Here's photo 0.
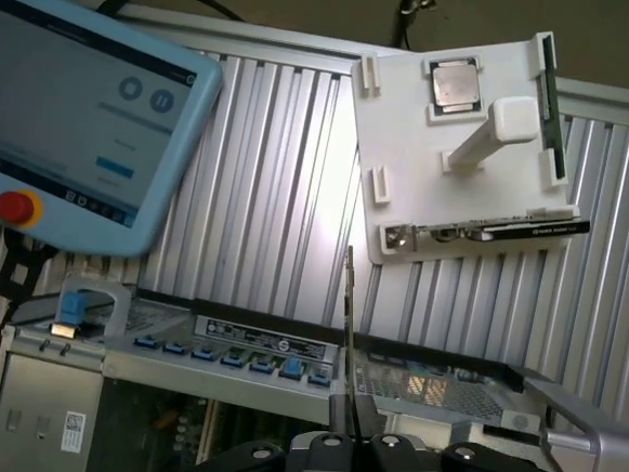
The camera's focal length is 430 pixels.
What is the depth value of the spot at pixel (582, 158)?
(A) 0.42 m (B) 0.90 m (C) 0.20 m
A
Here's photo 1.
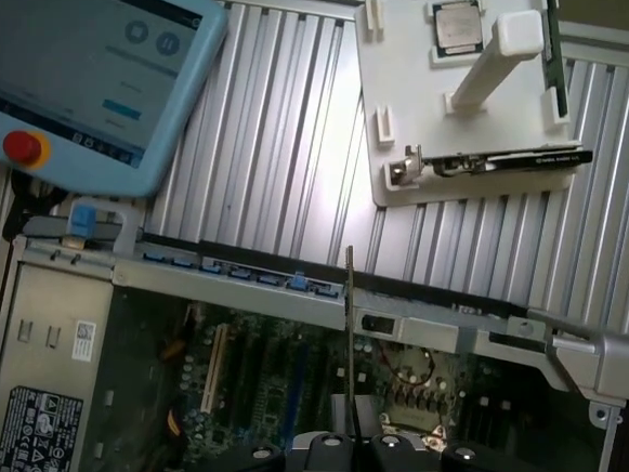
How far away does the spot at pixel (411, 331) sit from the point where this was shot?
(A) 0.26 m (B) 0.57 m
A
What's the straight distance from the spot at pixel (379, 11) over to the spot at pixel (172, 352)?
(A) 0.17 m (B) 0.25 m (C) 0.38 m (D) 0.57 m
C
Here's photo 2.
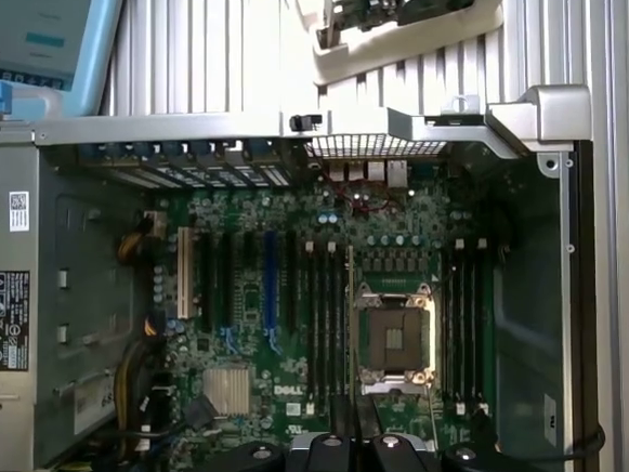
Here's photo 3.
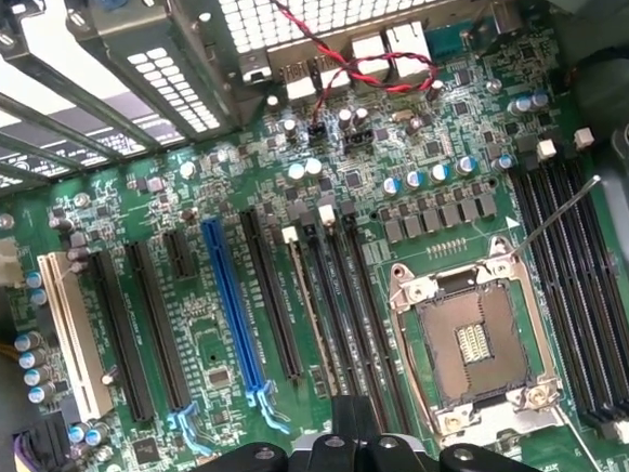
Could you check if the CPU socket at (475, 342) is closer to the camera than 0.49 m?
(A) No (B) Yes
B
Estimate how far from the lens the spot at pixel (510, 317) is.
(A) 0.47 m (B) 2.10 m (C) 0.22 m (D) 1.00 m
C
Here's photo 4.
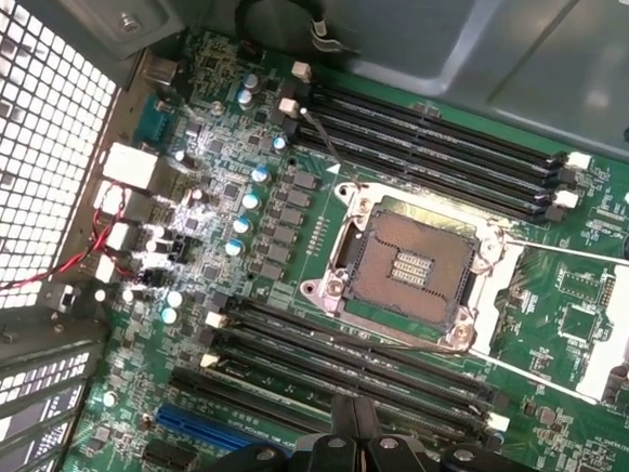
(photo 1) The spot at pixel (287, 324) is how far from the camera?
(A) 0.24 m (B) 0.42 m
B
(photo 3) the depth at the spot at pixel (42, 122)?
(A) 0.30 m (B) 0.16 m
B
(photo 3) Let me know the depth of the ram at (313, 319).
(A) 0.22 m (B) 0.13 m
A
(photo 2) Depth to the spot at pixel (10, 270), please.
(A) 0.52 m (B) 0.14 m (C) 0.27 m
C
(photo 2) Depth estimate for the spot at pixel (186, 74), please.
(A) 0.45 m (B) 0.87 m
A
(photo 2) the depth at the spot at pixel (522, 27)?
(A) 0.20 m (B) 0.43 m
B
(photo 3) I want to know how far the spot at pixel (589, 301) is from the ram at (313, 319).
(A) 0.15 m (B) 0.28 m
A
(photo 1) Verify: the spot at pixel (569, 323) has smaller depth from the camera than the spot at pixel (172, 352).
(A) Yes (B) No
A
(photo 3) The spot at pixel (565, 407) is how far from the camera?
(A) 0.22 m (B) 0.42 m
A
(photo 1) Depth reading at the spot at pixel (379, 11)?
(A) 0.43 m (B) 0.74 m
A
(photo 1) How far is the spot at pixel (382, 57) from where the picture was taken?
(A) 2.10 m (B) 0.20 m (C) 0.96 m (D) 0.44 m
D
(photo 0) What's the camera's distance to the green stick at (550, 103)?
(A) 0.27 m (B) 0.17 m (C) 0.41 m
C
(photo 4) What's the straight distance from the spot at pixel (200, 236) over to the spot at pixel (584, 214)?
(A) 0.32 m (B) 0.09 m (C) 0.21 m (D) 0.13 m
C
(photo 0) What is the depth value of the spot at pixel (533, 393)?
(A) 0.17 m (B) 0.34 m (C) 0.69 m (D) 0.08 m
B
